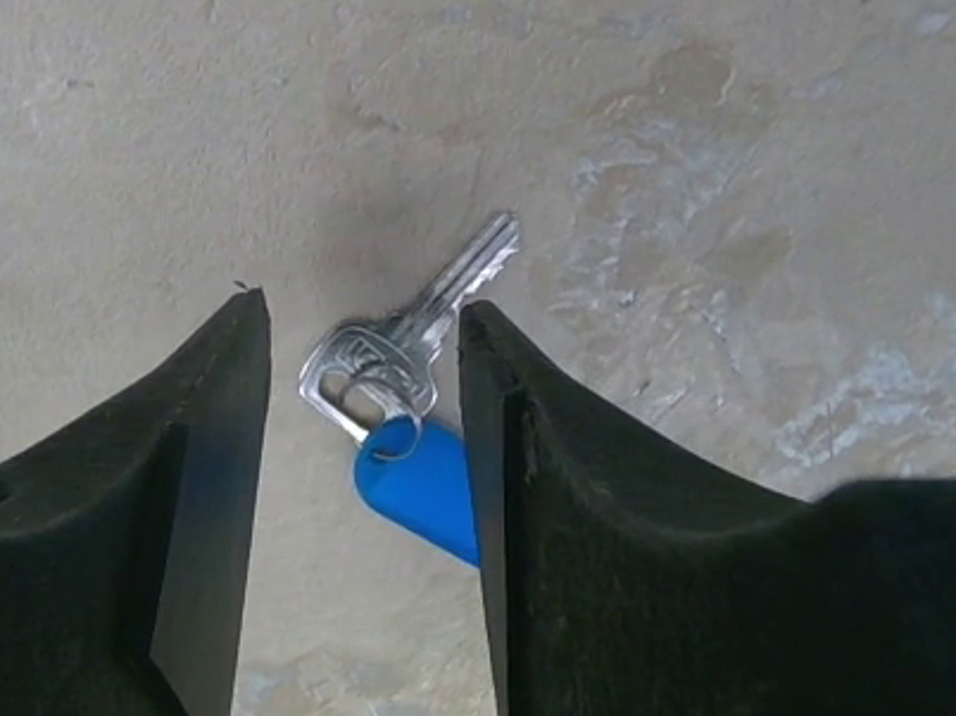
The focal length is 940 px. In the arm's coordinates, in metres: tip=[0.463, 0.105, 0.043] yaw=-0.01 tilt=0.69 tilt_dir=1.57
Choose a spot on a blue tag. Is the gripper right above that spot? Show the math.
Blue tag: at (410, 484)
Where the gripper would land: (376, 277)
Offset right in the image ≈ 0.006 m
Offset up in the image ≈ -0.042 m
Image right, in the arm's axes = (cos(yaw), sin(yaw)) = (cos(-0.01), sin(-0.01)) = (1.000, -0.010)
Image up, in the arm's axes = (-sin(yaw), cos(yaw)) = (0.010, 1.000)
Move = offset right × image right + offset up × image up = 0.006 × (1.000, -0.010) + (-0.042) × (0.010, 1.000) = (0.006, -0.042) m
Target = tip + move = (0.463, 0.105) + (0.006, -0.042) = (0.469, 0.063) m
Length of the move = √(0.006² + (-0.042)²) = 0.042 m
Lined up (within 0.02 m)? 0.042 ≥ 0.02, so no
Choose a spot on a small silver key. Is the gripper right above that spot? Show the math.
Small silver key: at (374, 355)
Where the gripper would land: (376, 277)
Offset right in the image ≈ -0.001 m
Offset up in the image ≈ -0.016 m
Image right, in the arm's axes = (cos(yaw), sin(yaw)) = (cos(-0.01), sin(-0.01)) = (1.000, -0.010)
Image up, in the arm's axes = (-sin(yaw), cos(yaw)) = (0.010, 1.000)
Move = offset right × image right + offset up × image up = -0.001 × (1.000, -0.010) + (-0.016) × (0.010, 1.000) = (-0.001, -0.016) m
Target = tip + move = (0.463, 0.105) + (-0.001, -0.016) = (0.462, 0.089) m
Length of the move = √((-0.001)² + (-0.016)²) = 0.016 m
Lined up (within 0.02 m)? 0.016 < 0.02, so yes
